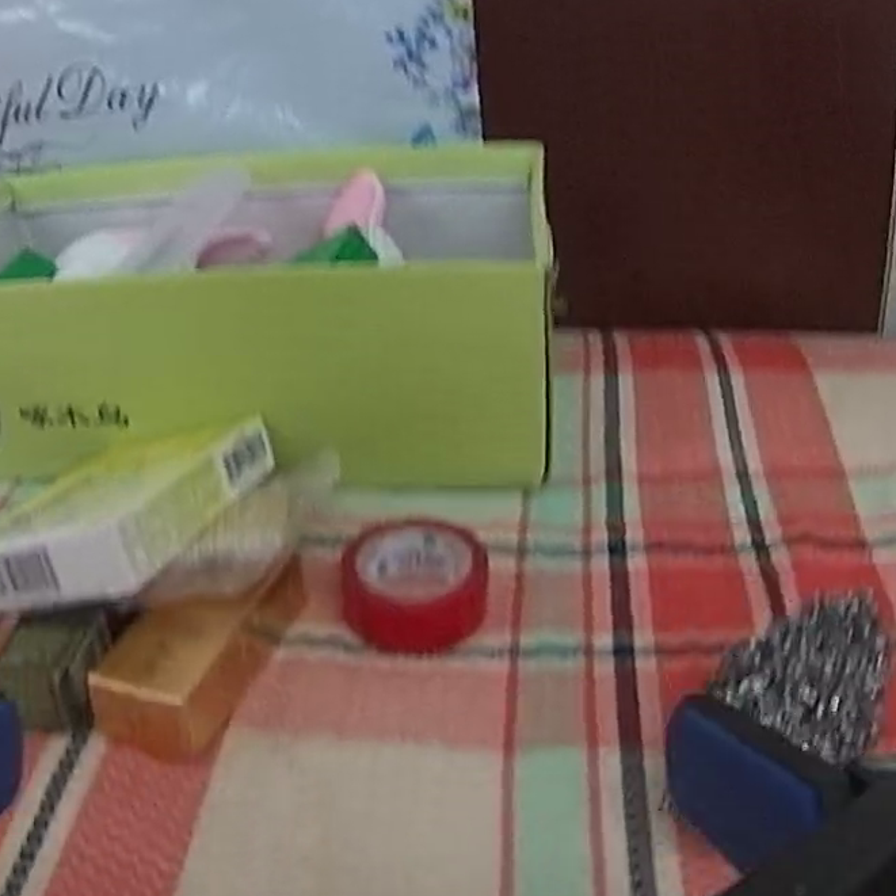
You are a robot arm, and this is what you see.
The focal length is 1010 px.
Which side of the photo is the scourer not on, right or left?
left

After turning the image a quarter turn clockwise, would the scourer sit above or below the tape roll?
below

